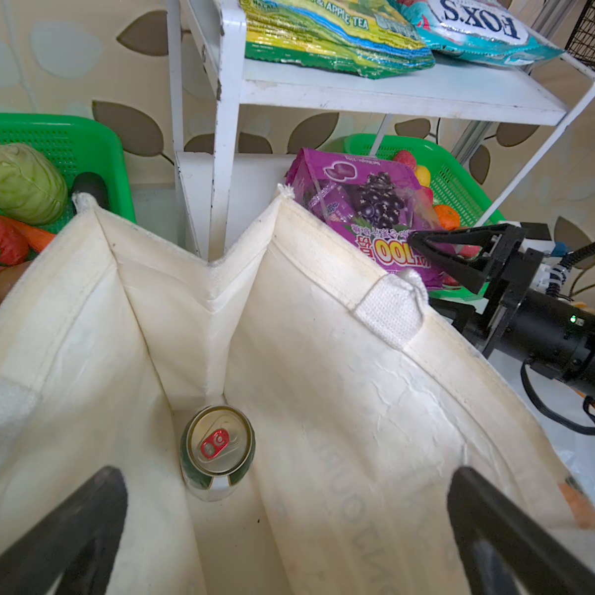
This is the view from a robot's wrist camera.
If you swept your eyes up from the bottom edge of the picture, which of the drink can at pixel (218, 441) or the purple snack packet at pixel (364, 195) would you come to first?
the drink can
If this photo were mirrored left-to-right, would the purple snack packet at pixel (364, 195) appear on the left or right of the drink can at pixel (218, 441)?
left
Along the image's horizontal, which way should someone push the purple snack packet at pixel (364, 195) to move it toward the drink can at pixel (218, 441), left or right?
left
